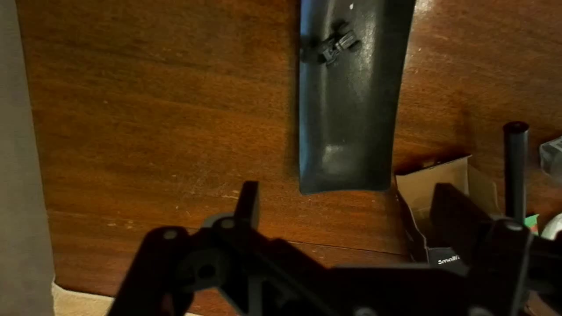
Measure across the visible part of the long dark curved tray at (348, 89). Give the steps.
True size ≈ 10.0 cm
Opposite edges: (299, 95), (397, 97)
Size in pixels = √((397 − 299)² + (97 − 95)²) = 98 px
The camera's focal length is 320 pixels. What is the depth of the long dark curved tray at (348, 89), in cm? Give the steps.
Depth = focal length × true size ÷ size in pixels = 320 × 10.0 ÷ 98 = 32.7 cm
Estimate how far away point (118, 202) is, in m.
0.376
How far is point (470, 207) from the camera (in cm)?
13.0
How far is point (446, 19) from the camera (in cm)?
30.5
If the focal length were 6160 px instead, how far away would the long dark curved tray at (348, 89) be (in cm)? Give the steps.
Depth = focal length × true size ÷ size in pixels = 6160 × 10.0 ÷ 98 = 628.6 cm
